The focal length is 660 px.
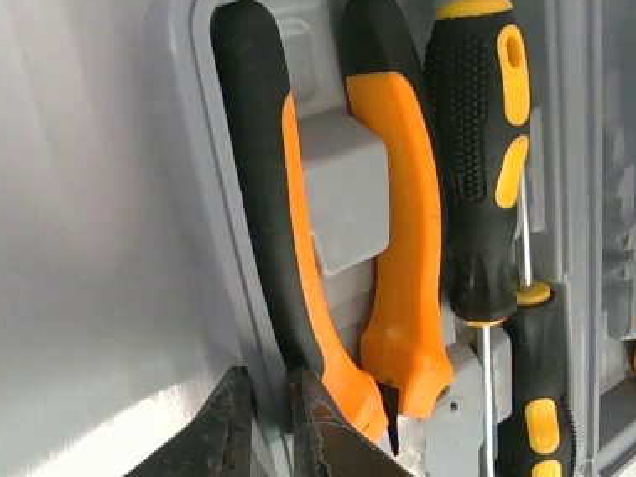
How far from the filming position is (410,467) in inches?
7.20

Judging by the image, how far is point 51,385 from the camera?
0.134m

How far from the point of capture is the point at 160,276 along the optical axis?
0.147 metres

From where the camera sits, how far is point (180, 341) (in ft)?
0.499

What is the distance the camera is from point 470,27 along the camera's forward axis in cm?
15.8

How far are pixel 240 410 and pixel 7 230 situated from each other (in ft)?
0.188

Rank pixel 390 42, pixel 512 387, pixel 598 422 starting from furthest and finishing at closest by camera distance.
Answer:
pixel 598 422
pixel 512 387
pixel 390 42

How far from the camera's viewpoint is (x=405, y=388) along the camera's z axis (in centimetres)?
17.4

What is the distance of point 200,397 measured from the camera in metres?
0.158

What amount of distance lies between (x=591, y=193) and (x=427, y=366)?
3.22 inches

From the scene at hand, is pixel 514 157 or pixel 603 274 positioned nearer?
pixel 514 157

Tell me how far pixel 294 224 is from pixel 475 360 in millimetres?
82

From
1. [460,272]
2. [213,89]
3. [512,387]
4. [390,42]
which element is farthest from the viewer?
[512,387]

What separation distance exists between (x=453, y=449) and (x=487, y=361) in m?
0.028

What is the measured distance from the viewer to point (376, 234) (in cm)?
16.5

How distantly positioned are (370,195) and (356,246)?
13 mm

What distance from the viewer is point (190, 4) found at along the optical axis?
0.125 m

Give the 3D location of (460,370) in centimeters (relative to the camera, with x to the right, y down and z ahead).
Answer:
(4.2, 3.9, 19.0)

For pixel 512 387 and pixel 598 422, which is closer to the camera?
pixel 512 387

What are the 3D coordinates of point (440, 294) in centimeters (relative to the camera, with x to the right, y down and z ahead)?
(3.4, 1.6, 18.2)

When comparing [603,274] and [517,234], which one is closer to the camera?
[517,234]

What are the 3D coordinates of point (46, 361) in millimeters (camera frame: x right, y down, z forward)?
(-57, 26, 132)

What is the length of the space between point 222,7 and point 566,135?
10.9 cm
